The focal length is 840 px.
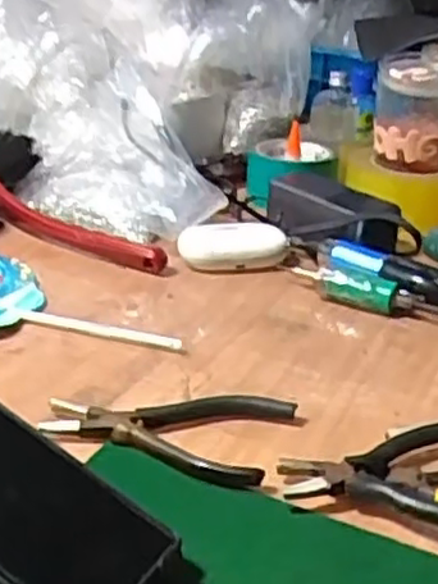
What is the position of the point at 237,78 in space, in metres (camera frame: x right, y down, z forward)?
(0.021, -0.236, 0.954)

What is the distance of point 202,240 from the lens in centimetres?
70.6

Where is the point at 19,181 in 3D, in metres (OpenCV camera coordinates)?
(-0.198, -0.109, 0.854)

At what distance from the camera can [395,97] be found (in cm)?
78.9

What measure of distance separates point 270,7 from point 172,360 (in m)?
0.55

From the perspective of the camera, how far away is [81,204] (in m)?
0.77

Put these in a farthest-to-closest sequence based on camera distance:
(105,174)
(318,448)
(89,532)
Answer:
(105,174) → (318,448) → (89,532)

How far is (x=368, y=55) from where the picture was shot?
96.9cm

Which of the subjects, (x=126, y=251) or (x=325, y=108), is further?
(x=325, y=108)

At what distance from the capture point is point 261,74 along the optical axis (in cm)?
95.6

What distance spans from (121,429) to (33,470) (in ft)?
0.32

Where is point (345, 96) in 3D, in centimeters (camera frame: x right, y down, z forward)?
(14.0, -21.5, 94.2)

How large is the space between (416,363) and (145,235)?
281 millimetres

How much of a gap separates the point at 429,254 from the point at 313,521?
1.288ft

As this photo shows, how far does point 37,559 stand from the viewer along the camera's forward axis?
35.4cm

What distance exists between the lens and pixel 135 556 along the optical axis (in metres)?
0.37

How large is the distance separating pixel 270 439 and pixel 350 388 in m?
0.07

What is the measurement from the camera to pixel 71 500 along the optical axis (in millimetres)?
384

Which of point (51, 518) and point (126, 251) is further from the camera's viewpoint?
point (126, 251)

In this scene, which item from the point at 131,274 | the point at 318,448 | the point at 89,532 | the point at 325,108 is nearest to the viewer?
the point at 89,532

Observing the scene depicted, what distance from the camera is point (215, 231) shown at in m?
0.72

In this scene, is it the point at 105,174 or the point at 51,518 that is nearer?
the point at 51,518

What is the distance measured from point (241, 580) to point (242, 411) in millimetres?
137
